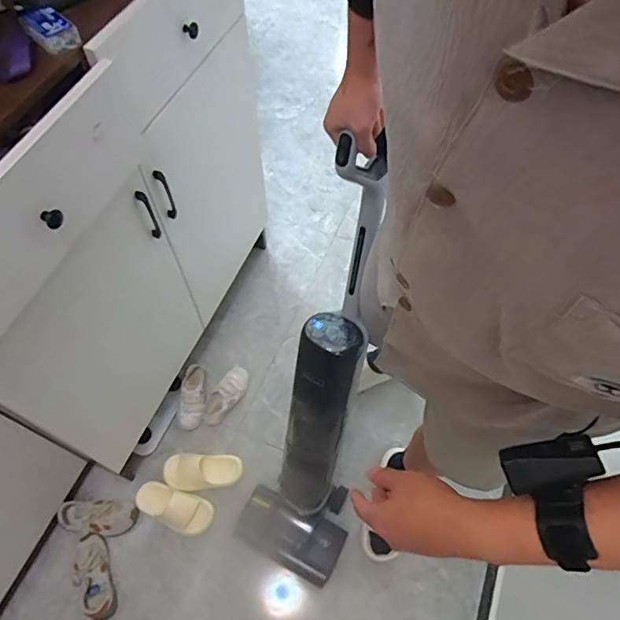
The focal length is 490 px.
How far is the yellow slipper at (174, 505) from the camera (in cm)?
131.4
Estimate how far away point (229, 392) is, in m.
1.42
